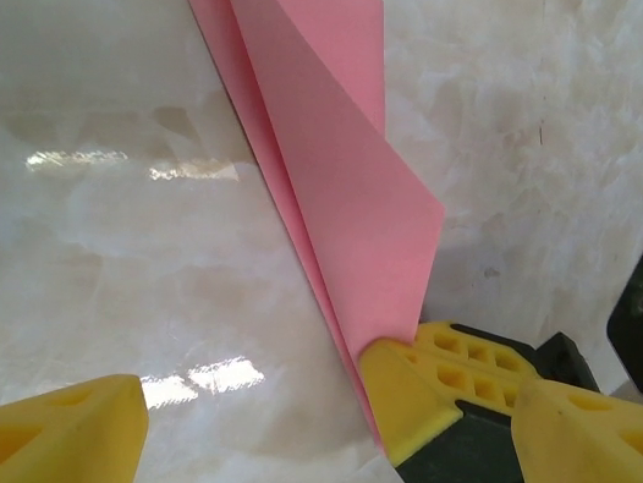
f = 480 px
Which is closer to where the photo was taken from, the spot at pixel column 401, row 417 or the spot at pixel column 545, row 410? The spot at pixel column 545, row 410 is closer to the camera.
The spot at pixel column 38, row 141 is how far from the camera? 0.121m from the camera.
Would the spot at pixel column 482, row 154 be more than 0.098m from the camera in this shot? True or false? True
How far off is the spot at pixel column 164, row 163 from whoever took this picture? The spot at pixel column 164, row 163 sits about 0.141m away.
What distance is the spot at pixel column 401, row 471 from the camera at? About 0.162m from the camera.
Find the distance between the spot at pixel column 401, row 471 and the spot at pixel column 38, row 141. Just about 0.148m.
